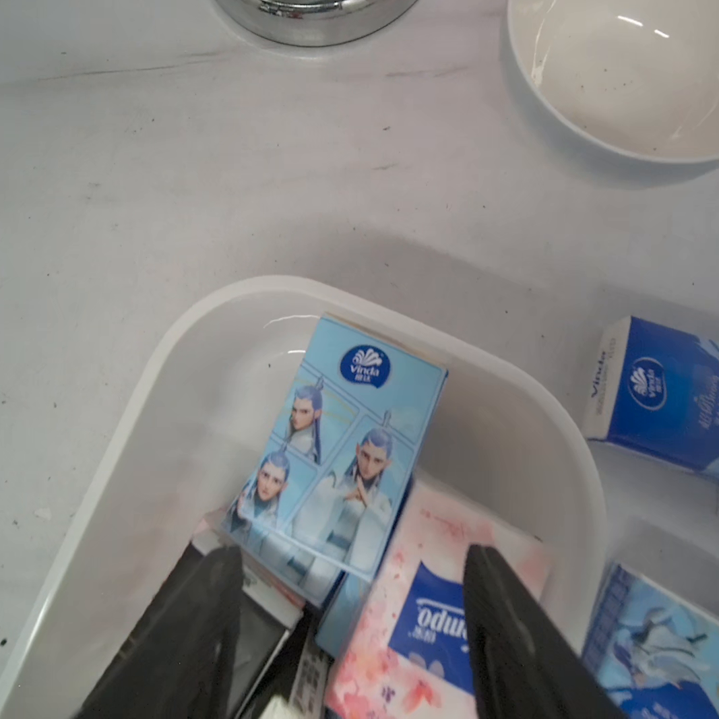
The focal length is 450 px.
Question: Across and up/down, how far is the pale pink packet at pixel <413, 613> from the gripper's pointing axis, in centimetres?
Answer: right by 1.9 centimetres / down by 6.1 centimetres

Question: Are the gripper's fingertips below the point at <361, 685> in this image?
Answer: no

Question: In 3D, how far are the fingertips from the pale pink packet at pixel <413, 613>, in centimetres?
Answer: 7.0 centimetres

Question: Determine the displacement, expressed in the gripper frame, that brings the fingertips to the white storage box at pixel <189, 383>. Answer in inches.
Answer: left by 2.8 inches / down by 0.8 inches / forward by 3.7 inches

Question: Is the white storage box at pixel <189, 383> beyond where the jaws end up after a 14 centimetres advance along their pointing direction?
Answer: no

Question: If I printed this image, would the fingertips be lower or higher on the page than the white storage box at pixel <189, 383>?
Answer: lower

